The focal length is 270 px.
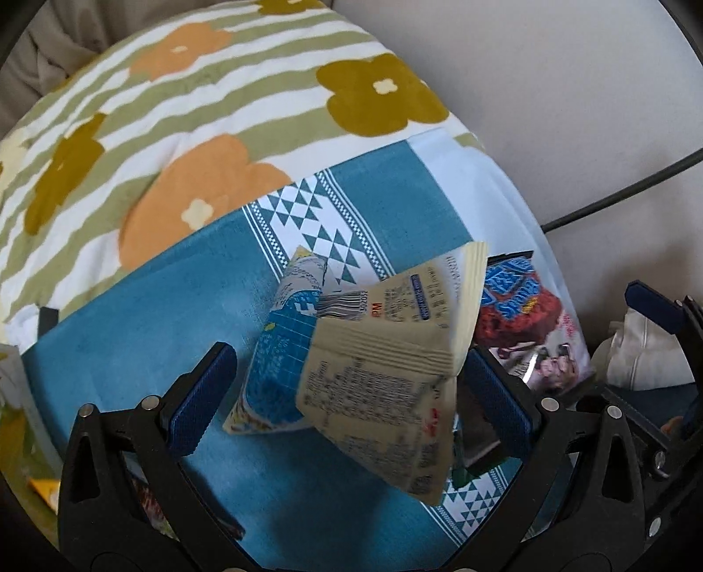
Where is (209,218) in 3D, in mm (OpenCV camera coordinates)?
(-193, -74, 326)

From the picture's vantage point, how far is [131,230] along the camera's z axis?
0.293 metres

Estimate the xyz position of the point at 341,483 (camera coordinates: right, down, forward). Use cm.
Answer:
(-0.6, 12.3, 12.4)

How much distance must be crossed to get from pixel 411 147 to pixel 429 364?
0.170m

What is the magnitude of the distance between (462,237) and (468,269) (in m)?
0.082

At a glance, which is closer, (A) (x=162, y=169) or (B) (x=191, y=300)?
(B) (x=191, y=300)

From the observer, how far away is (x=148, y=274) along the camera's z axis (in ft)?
0.455

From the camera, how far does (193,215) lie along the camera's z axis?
1.056 feet

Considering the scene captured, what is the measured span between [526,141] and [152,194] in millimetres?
741

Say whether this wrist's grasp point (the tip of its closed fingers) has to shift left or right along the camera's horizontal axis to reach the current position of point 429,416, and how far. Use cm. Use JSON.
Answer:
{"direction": "right", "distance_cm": 2.7}

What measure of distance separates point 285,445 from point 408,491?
77mm

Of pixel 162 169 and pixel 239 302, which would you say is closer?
pixel 239 302

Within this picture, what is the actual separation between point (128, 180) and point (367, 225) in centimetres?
40.5

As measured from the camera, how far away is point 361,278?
0.534 feet

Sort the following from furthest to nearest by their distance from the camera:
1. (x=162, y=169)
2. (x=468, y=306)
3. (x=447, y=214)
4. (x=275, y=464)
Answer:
(x=162, y=169), (x=447, y=214), (x=275, y=464), (x=468, y=306)

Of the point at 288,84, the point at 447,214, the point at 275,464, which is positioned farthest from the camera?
the point at 288,84

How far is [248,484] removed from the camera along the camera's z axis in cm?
11.2

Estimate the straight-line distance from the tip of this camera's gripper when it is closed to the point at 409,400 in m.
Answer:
0.051

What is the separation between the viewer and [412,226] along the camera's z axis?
17.8cm

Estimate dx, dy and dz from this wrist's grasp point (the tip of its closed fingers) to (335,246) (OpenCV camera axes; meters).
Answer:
(-0.010, -0.051, 0.034)

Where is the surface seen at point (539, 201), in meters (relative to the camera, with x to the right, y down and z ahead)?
(0.449, -0.170, 0.520)

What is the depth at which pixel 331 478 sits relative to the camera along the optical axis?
12.4 centimetres

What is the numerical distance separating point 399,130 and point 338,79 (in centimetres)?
16.8

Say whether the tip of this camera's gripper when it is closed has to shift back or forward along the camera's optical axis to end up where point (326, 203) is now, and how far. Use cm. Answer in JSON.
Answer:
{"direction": "forward", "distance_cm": 4.4}

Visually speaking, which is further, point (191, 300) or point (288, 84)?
point (288, 84)

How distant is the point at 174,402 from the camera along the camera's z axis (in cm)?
6.4

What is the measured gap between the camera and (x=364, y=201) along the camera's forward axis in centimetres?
17.8
